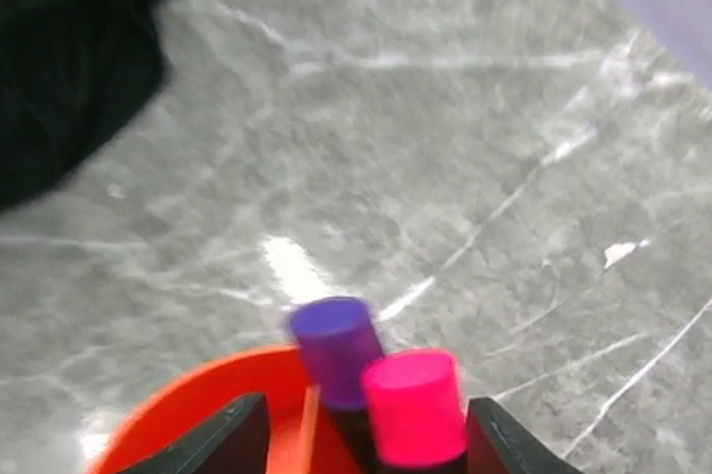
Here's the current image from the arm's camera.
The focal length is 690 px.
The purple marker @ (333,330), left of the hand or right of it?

left

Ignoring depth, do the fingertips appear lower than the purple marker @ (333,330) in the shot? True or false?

true

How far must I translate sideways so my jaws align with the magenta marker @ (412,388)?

0.5 in right

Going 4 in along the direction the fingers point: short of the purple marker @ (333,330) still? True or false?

false

